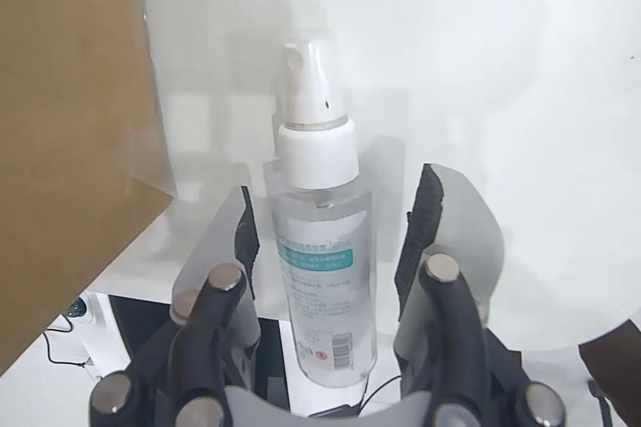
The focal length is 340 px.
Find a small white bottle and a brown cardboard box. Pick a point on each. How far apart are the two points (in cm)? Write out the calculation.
Small white bottle: at (321, 205), depth ≈ 10.7 cm
Brown cardboard box: at (2, 236), depth ≈ 7.8 cm
Difference across the image ≈ 7.5 cm
Depth difference = 10.7 - 7.8 = 2.9 cm
Distance = √(difference across the image² + depth difference²) = √(7.5² + 2.9²) = 8.0 cm
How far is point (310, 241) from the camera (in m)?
0.110
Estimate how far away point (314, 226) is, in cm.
10.9
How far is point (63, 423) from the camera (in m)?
1.529
